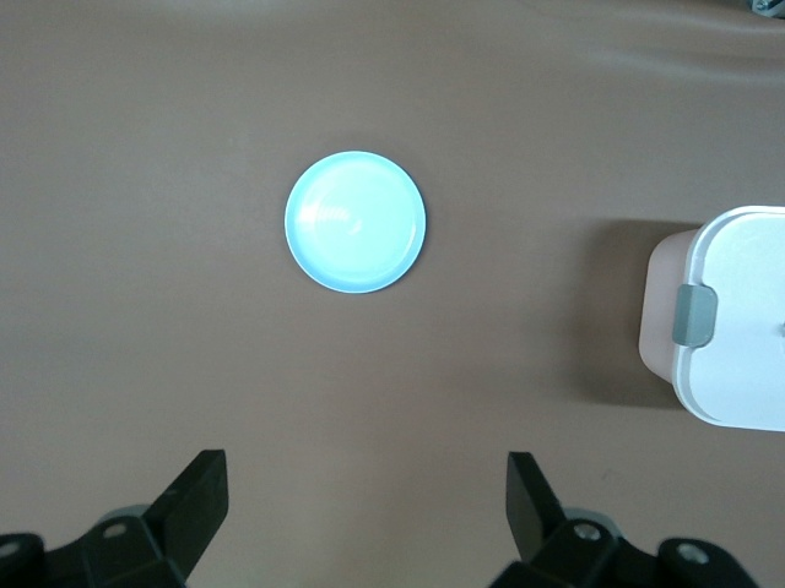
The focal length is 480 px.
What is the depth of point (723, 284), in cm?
49.3
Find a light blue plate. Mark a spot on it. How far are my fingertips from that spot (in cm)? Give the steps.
Where the fingertips would meet: at (366, 478), depth ≈ 16.4 cm
Light blue plate: at (356, 211), depth ≈ 63.3 cm
Ahead = object depth - fingertip depth = 63.3 - 16.4 = 46.9 cm
Right of the fingertips ≈ -4.3 cm
Down from the fingertips ≈ -17.9 cm
Straight-line distance = √(ahead² + right² + down²) = √(46.9² + (-4.3)² + (-17.9)²) = 50.4 cm
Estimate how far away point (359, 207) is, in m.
0.633
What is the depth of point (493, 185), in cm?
63.6
